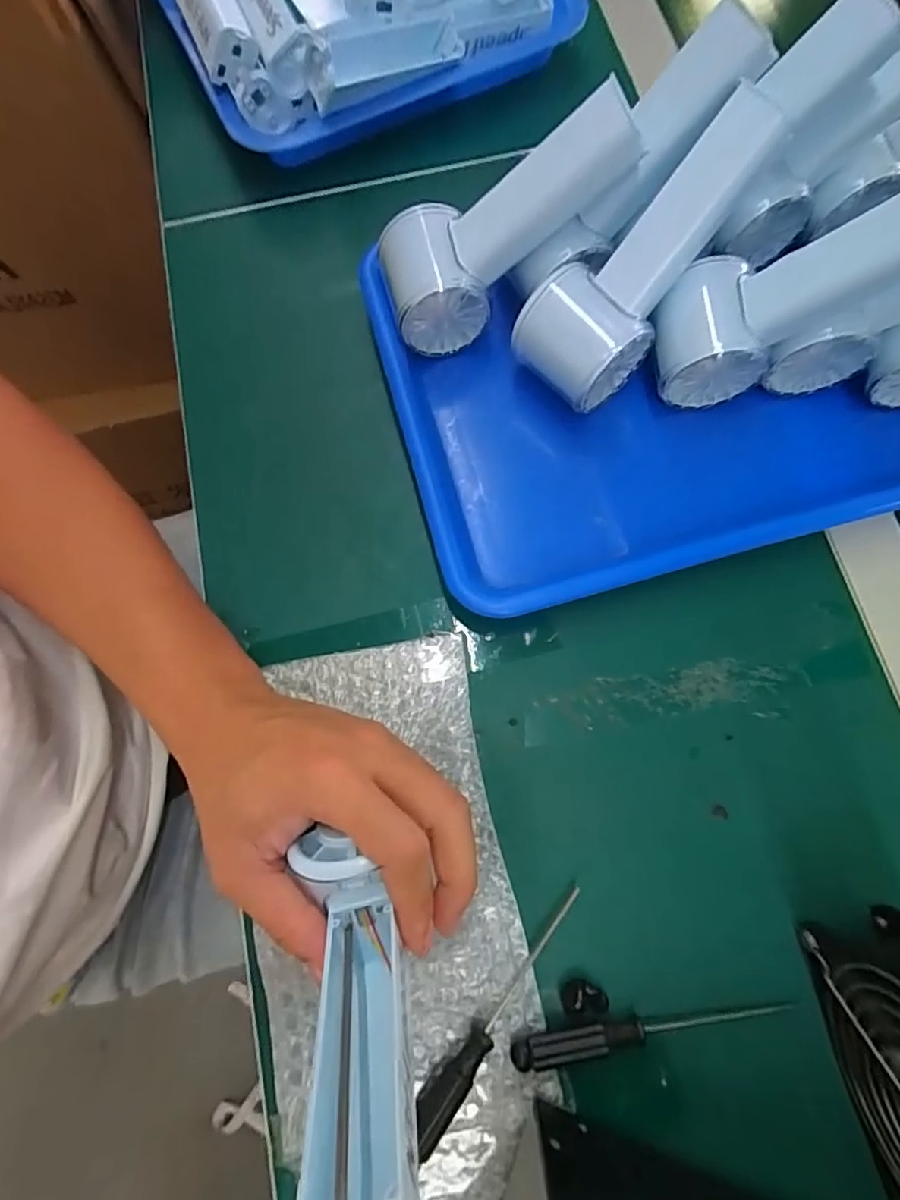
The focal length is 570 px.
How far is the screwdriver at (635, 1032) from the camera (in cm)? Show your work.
Edge pixels: (509, 1057), (790, 1006)
True span across the line of sight ≈ 12.7 cm
Span in the image = √((790 − 509)² + (1057 − 1006)²) = 286 px
Distance from the camera = focal length × true span ÷ span in the image = 570 × 12.7 ÷ 286 = 25.3 cm
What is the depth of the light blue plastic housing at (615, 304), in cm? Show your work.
Edge pixels: (780, 110), (542, 379)
True span across the line of sight ≈ 18.8 cm
Span in the image = √((780 − 542)² + (379 − 110)²) = 359 px
Distance from the camera = focal length × true span ÷ span in the image = 570 × 18.8 ÷ 359 = 29.8 cm
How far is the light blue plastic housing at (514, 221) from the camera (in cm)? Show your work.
Edge pixels: (392, 308), (641, 145)
True span across the line of sight ≈ 16.3 cm
Span in the image = √((641 − 392)² + (308 − 145)²) = 298 px
Distance from the camera = focal length × true span ÷ span in the image = 570 × 16.3 ÷ 298 = 31.2 cm
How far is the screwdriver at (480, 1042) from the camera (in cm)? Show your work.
Edge pixels: (578, 886), (418, 1160)
True span across the line of sight ≈ 14.4 cm
Span in the image = √((578 − 418)² + (1160 − 886)²) = 317 px
Distance from the camera = focal length × true span ÷ span in the image = 570 × 14.4 ÷ 317 = 25.9 cm
